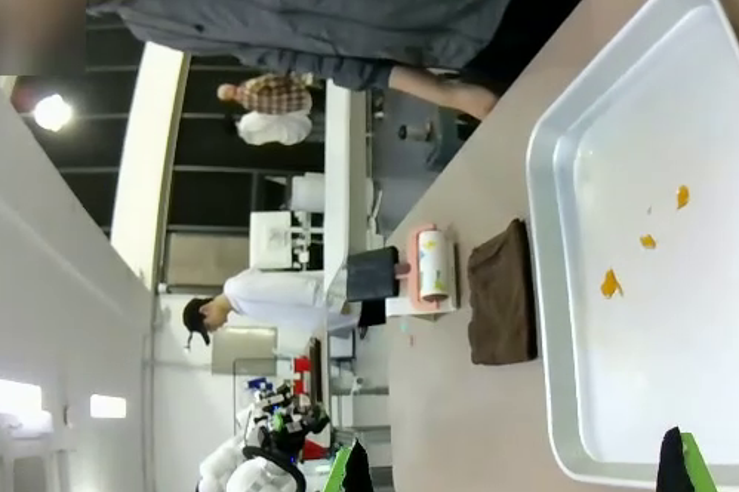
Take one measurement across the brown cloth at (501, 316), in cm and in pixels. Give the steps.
Physical span ≈ 15.9 cm
Edge pixels: (495, 236), (505, 363)
Span in the image = √((505 - 495)² + (363 - 236)²) = 127 px
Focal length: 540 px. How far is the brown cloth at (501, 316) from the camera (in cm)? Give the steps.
Depth = focal length × physical span / span in the image = 540 × 15.9 / 127 = 67.6 cm
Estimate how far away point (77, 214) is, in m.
3.56
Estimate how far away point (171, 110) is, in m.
6.48
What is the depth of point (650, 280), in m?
0.40
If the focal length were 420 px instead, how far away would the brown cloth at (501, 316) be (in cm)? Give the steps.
Depth = focal length × physical span / span in the image = 420 × 15.9 / 127 = 52.6 cm
